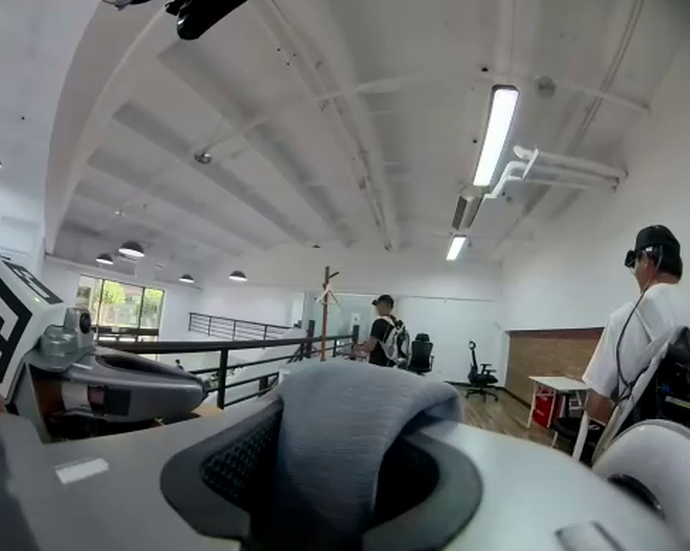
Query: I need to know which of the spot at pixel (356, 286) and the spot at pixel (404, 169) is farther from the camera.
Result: The spot at pixel (356, 286) is further away.
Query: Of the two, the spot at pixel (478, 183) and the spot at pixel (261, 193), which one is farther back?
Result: That would be the spot at pixel (261, 193).
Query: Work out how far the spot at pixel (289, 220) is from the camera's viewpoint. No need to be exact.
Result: Approximately 5.4 m.
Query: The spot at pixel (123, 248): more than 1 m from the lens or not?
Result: Yes
